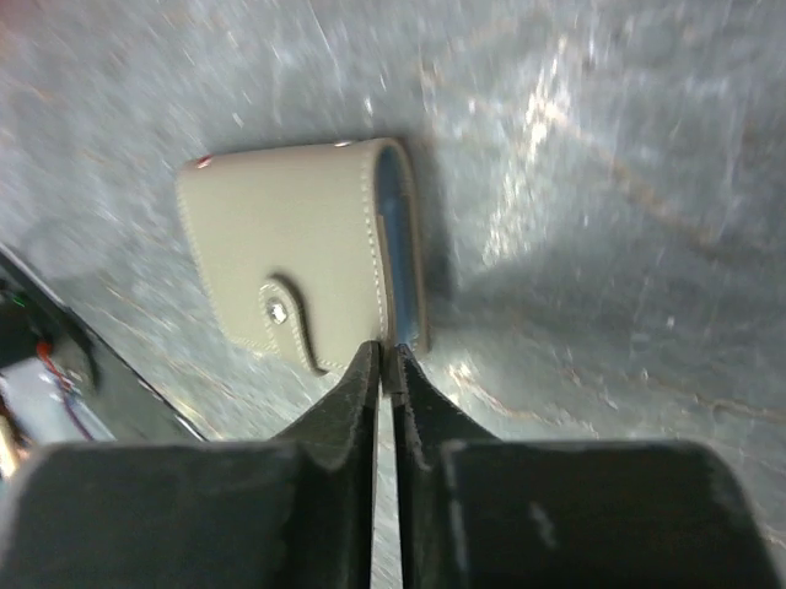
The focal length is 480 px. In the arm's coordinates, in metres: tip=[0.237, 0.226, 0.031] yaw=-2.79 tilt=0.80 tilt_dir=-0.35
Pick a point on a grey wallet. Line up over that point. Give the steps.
Grey wallet: at (303, 238)
Where the gripper would land: (414, 333)
Offset right in the image ≈ -0.032 m
Offset up in the image ≈ 0.031 m
Image right, in the arm's axes = (cos(yaw), sin(yaw)) = (cos(-2.79), sin(-2.79)) = (-0.939, -0.344)
Image up, in the arm's axes = (-sin(yaw), cos(yaw)) = (0.344, -0.939)
Move = offset right × image right + offset up × image up = -0.032 × (-0.939, -0.344) + 0.031 × (0.344, -0.939) = (0.041, -0.018) m
New position = tip + move = (0.237, 0.226) + (0.041, -0.018) = (0.278, 0.208) m
Distance to move = √(0.041² + (-0.018)²) = 0.045 m
Lined up already (within 0.02 m)? 0.045 ≥ 0.02, so no
